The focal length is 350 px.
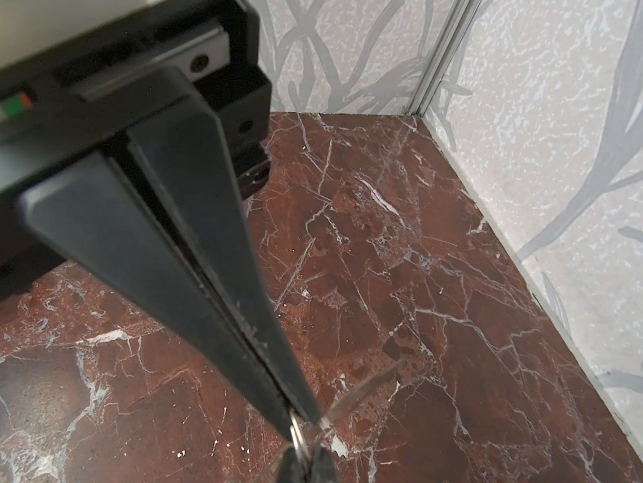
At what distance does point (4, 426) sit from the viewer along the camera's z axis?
0.290 meters

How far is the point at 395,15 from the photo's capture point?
2.220 feet

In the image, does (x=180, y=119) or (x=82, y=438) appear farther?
(x=82, y=438)

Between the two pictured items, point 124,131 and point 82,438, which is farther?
point 82,438

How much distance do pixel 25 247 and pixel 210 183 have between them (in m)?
0.047

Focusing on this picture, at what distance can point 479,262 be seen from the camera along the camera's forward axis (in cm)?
56.4

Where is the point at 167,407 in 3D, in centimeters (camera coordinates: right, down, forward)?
(-15.7, 15.8, 33.4)

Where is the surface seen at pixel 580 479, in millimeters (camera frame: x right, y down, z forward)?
(295, 255, 397)

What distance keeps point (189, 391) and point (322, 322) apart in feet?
0.561

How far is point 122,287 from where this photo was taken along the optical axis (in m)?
0.071

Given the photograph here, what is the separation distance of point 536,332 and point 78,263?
1.899ft

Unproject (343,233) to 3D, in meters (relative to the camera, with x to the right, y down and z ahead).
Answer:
(0.030, -0.010, 0.531)

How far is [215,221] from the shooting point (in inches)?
3.15

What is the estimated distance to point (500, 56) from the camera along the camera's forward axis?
0.641 metres

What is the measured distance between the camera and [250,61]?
0.108 m

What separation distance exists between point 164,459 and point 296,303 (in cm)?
21.0

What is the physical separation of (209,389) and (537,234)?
21.67 inches

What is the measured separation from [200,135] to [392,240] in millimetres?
487

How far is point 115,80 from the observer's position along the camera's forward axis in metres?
0.083

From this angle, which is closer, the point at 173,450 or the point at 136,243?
the point at 136,243

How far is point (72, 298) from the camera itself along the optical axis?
37.4cm

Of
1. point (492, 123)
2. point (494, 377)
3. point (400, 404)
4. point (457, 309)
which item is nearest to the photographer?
point (400, 404)

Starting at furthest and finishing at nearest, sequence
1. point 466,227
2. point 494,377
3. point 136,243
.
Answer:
point 466,227, point 494,377, point 136,243
